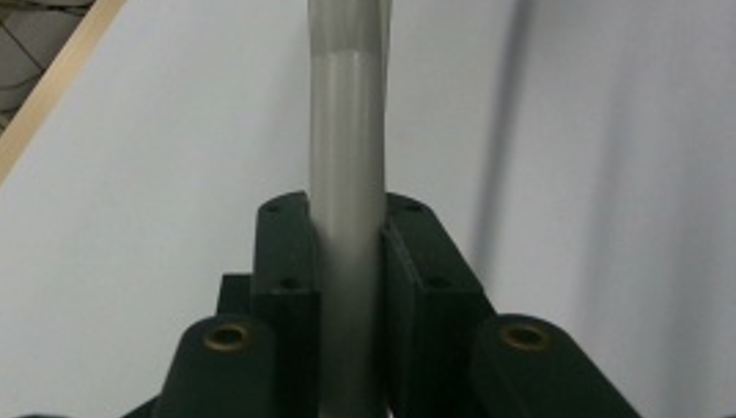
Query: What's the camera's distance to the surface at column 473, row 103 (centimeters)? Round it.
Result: 28 centimetres
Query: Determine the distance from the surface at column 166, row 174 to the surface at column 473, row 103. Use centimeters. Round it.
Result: 18 centimetres
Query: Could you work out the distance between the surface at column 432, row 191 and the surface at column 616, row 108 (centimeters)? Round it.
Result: 8 centimetres
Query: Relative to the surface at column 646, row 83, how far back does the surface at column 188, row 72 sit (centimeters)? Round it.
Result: 13 centimetres
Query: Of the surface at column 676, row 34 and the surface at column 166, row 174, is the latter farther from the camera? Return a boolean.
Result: True
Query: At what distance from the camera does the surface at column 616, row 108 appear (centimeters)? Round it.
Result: 25 centimetres
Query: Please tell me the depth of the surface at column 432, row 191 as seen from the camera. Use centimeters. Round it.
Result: 26 centimetres
